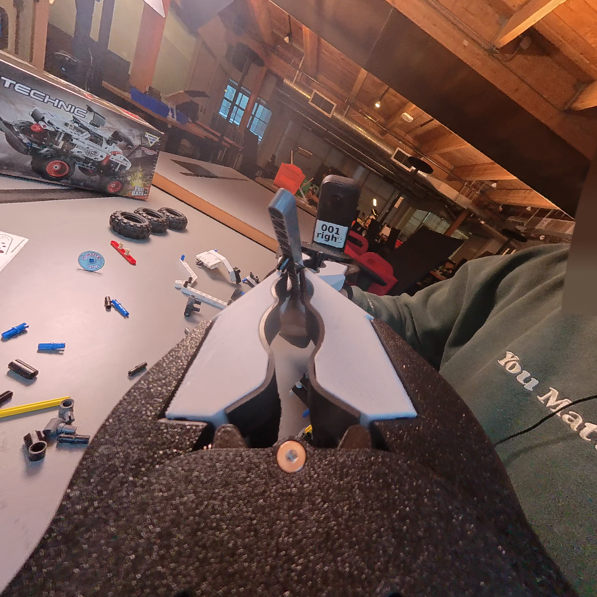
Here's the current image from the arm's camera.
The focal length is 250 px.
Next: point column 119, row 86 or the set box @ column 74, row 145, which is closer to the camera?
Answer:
set box @ column 74, row 145
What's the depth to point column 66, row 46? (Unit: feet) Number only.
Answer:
10.9
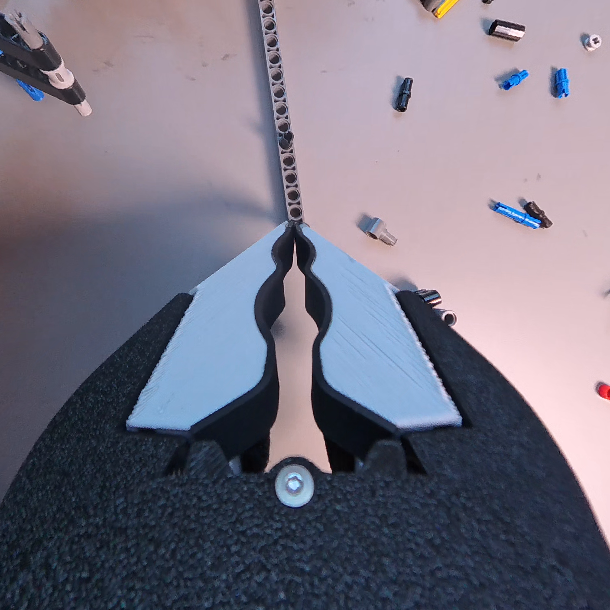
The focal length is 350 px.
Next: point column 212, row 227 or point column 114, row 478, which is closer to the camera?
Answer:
point column 114, row 478
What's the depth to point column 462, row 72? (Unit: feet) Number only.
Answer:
0.6
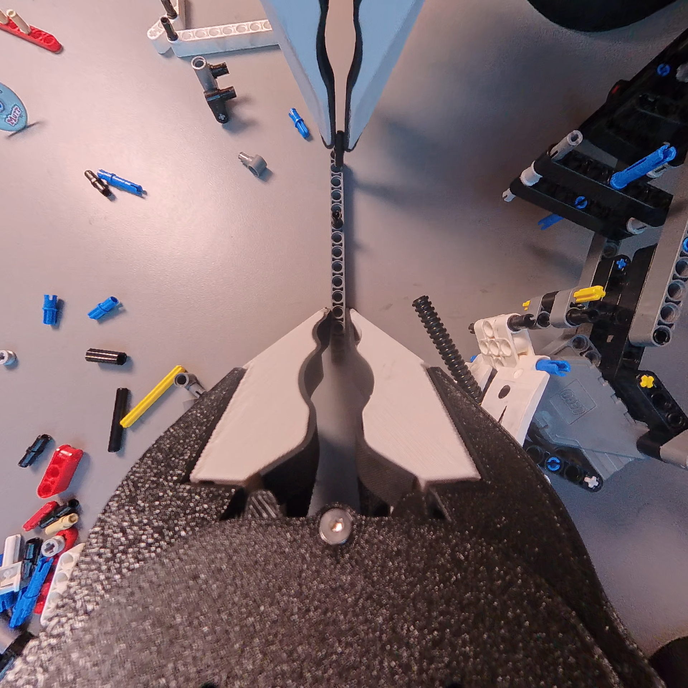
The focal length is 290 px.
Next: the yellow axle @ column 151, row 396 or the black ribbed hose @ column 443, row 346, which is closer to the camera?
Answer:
black ribbed hose
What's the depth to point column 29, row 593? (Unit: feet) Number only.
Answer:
0.4
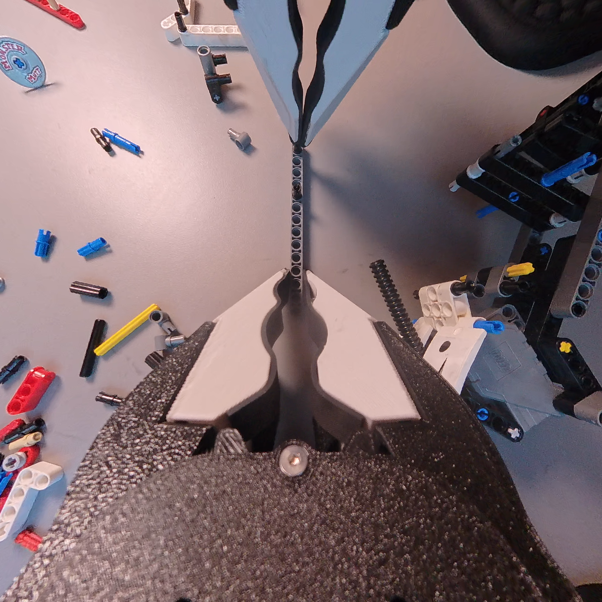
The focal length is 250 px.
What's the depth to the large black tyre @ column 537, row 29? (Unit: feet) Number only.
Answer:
0.6
